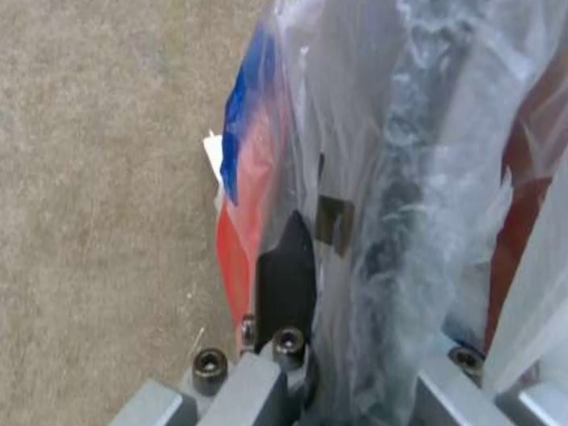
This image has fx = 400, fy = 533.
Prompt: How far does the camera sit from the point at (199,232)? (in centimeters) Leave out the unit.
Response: 51.3

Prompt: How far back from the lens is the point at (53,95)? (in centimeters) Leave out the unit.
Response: 56.6

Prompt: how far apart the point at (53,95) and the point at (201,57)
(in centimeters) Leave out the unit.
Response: 21.9

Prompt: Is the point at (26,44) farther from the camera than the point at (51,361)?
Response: yep

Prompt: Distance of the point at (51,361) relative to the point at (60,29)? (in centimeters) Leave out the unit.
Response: 38.7

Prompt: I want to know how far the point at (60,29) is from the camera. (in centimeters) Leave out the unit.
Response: 60.6

